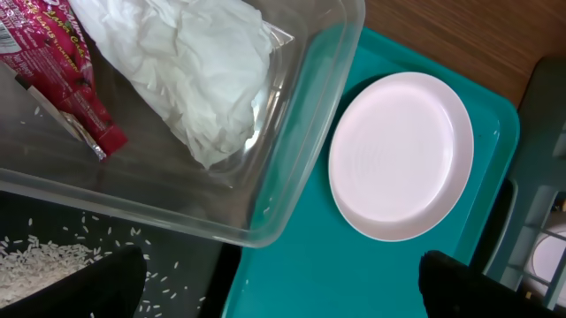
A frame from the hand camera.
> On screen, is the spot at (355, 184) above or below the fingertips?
Above.
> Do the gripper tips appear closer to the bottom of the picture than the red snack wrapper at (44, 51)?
Yes.
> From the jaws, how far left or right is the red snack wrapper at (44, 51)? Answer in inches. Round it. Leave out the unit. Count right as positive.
-6
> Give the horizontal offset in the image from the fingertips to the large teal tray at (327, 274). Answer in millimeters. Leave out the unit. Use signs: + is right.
51
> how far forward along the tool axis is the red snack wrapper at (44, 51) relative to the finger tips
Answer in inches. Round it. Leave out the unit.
5
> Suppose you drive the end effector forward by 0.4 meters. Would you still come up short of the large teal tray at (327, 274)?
No.
